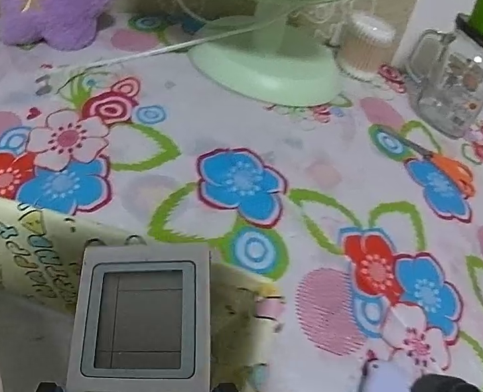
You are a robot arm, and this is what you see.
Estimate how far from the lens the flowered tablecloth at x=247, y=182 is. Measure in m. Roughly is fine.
0.32 meters
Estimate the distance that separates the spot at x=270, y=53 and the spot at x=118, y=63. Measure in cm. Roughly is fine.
16 centimeters
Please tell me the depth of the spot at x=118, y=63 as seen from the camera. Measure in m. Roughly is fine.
0.41 meters
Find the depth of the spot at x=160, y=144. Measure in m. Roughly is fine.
0.33 meters
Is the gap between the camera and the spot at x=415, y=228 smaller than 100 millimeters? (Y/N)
N
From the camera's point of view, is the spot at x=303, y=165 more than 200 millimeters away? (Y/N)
Y
